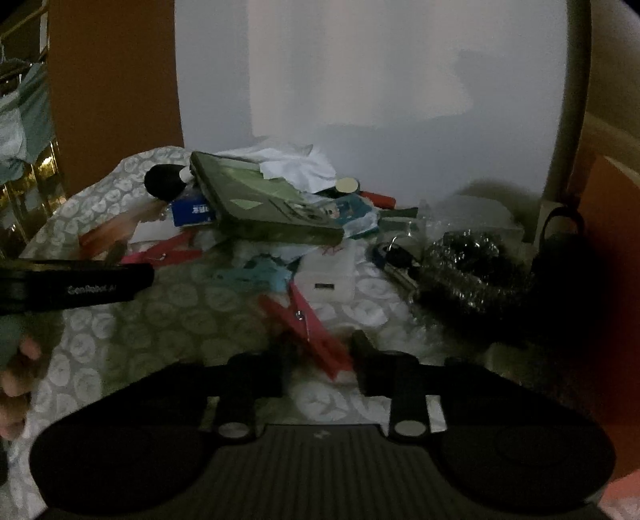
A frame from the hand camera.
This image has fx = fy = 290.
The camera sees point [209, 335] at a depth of 14.6 cm.
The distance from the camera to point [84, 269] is 12.3 cm.
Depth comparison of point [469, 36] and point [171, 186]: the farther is point [171, 186].
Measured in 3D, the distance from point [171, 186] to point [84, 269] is 16.1 cm.
